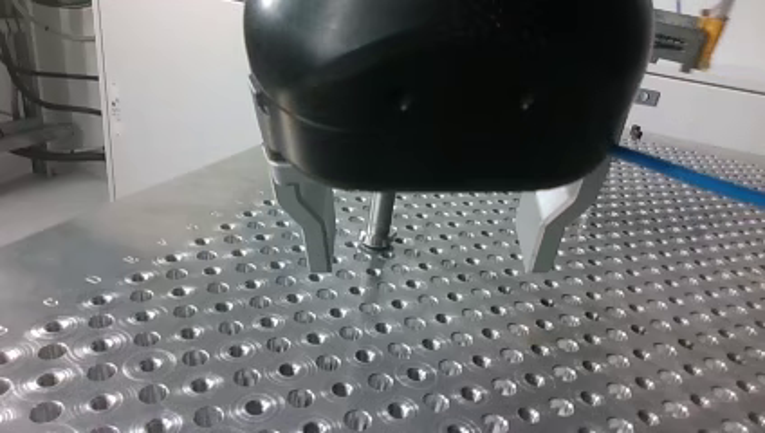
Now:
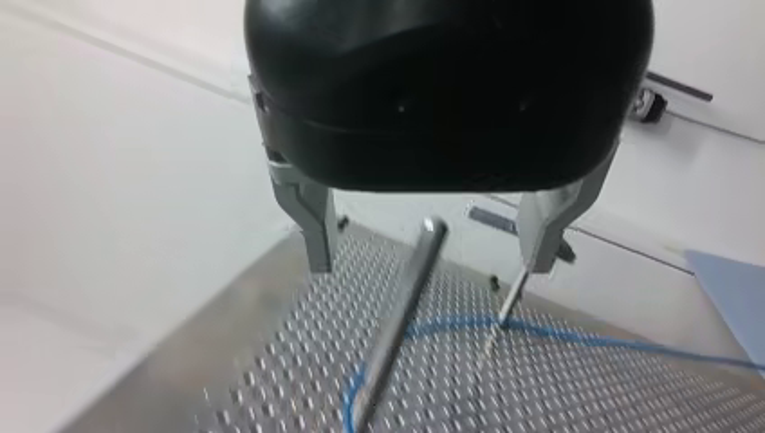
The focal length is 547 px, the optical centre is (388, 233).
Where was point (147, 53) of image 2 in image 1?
out of view
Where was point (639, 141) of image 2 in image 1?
out of view
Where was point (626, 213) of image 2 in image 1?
out of view
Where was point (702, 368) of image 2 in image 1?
out of view
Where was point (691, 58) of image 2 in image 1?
out of view
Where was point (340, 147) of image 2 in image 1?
on the gripper
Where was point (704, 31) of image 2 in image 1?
out of view
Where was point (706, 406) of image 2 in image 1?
out of view
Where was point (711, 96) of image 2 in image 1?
out of view
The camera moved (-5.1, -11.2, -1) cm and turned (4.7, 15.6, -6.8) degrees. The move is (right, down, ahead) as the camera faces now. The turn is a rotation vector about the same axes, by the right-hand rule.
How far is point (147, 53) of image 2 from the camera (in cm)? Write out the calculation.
Same point in image 1: out of view, so can't triangulate
Depth ≈ 123.7 cm
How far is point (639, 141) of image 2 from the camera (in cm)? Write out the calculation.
Same point in image 1: out of view, so can't triangulate
Depth ≈ 129.8 cm
